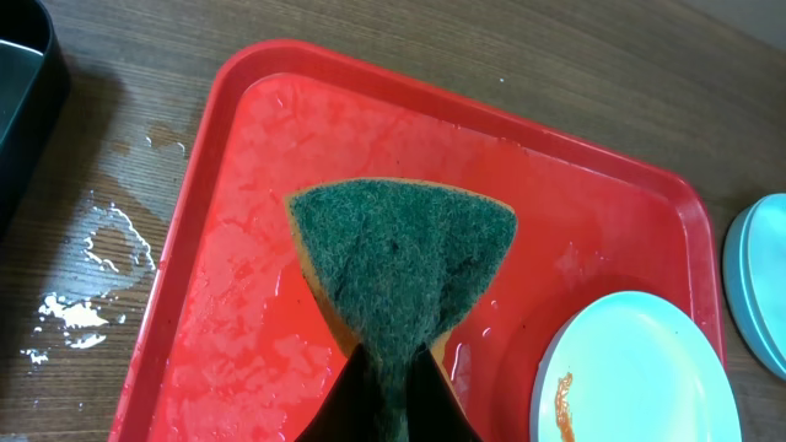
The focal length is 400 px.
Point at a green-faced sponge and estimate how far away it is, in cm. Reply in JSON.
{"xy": [402, 241], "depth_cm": 9.4}
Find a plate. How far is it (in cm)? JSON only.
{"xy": [631, 382], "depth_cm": 29.4}
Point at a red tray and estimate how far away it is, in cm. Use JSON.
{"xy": [317, 118], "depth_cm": 25.0}
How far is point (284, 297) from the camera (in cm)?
22.1
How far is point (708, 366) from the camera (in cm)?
30.5
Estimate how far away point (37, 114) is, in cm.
18.0
